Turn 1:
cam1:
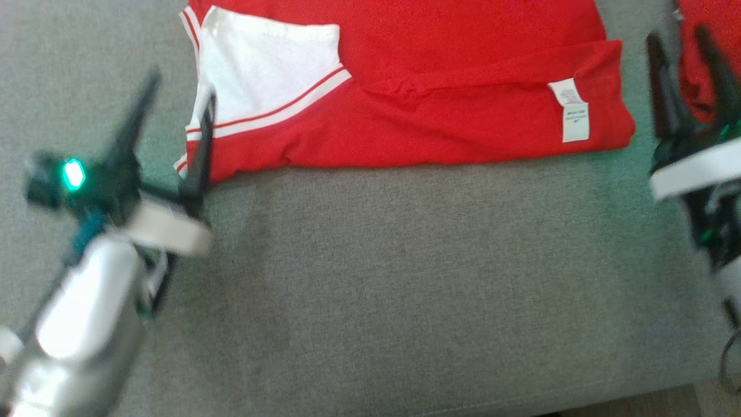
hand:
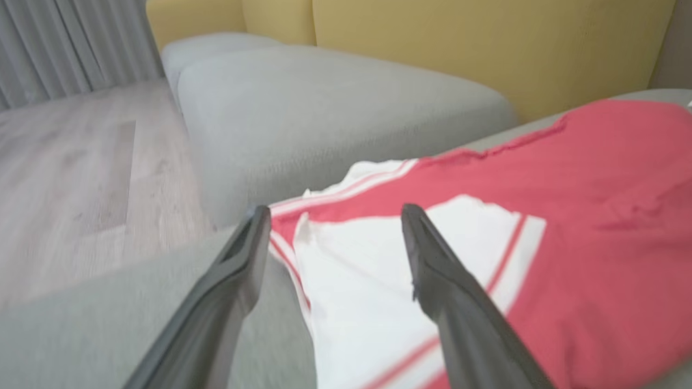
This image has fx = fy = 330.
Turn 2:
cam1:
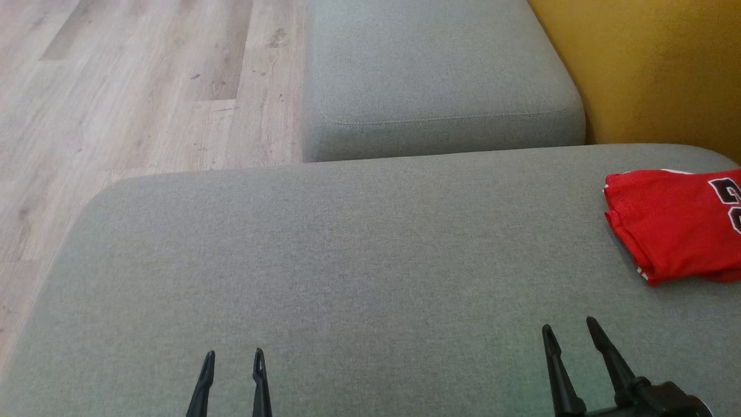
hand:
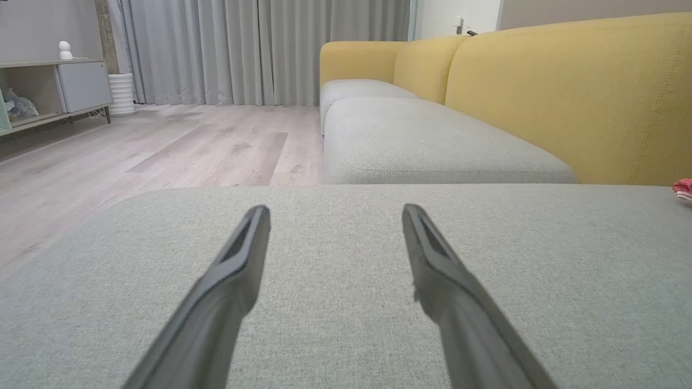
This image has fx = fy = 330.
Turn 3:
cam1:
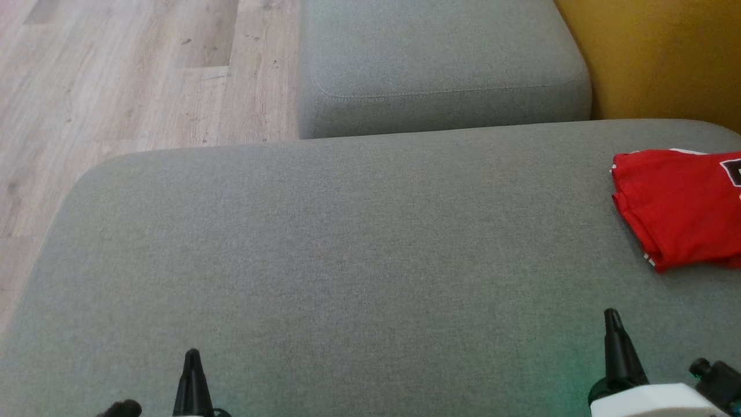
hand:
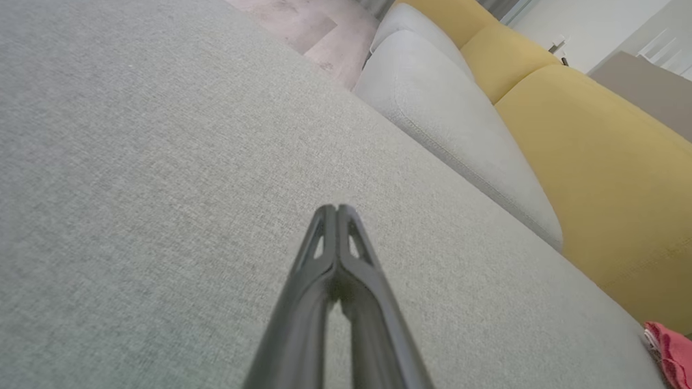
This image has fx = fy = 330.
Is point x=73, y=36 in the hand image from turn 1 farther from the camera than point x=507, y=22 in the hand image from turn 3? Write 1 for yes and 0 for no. 0
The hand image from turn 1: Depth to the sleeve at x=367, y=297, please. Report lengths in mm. approx. 183 millimetres
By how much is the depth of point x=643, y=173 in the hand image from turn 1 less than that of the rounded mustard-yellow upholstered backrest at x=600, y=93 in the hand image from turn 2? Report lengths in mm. 512 millimetres
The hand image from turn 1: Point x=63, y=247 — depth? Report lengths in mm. approx. 871 millimetres
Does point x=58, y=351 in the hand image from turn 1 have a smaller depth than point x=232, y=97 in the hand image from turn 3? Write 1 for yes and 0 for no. 1
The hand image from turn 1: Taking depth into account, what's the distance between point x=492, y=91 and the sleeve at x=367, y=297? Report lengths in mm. approx. 580 millimetres
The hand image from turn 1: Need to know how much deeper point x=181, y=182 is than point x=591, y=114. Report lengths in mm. approx. 800 millimetres
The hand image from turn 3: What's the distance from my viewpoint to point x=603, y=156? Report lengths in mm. approx. 911 millimetres
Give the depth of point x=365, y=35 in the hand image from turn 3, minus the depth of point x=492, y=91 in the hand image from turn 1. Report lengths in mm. 1834 millimetres
